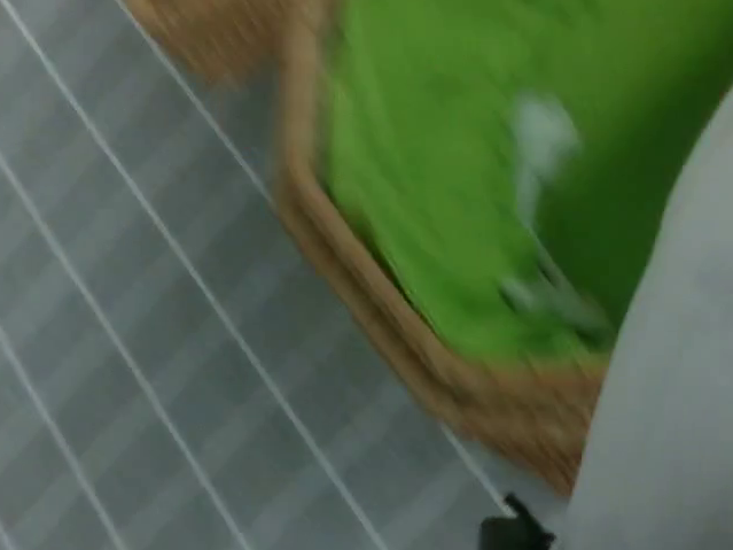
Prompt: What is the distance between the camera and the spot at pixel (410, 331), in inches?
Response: The camera is 11.3 inches from the spot at pixel (410, 331).

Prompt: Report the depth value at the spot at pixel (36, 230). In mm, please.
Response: Roughly 531 millimeters from the viewpoint.

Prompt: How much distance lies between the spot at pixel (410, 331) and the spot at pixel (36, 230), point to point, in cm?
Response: My estimate is 30.5 centimeters.

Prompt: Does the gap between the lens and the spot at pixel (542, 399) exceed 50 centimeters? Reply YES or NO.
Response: NO

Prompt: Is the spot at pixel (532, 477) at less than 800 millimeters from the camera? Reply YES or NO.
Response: YES

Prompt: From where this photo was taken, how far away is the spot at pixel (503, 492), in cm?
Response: Somewhere near 38.5 centimeters.

